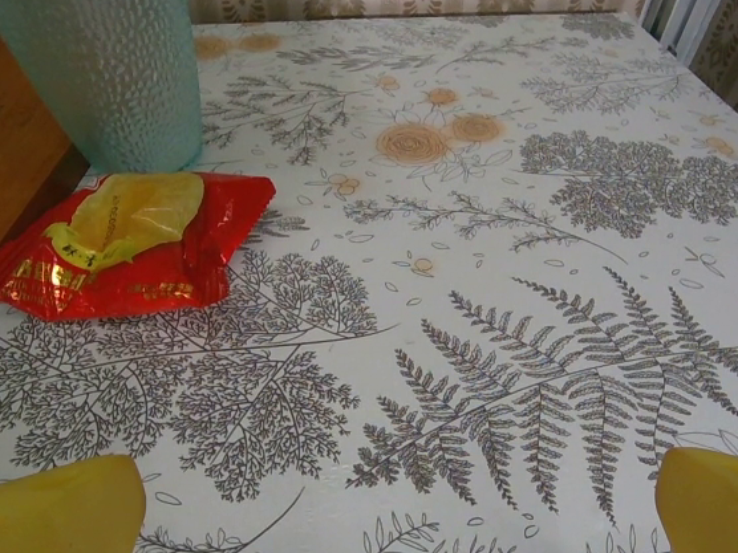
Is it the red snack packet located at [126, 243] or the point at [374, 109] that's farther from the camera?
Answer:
The point at [374, 109].
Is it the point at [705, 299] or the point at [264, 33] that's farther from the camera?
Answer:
The point at [264, 33].
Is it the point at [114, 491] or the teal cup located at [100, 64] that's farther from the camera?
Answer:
The teal cup located at [100, 64].
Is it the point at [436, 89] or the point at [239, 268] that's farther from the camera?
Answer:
The point at [436, 89].
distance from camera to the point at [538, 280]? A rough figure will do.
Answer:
Roughly 220 millimetres.
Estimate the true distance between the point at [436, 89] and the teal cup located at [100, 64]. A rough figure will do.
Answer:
Roughly 197 millimetres.
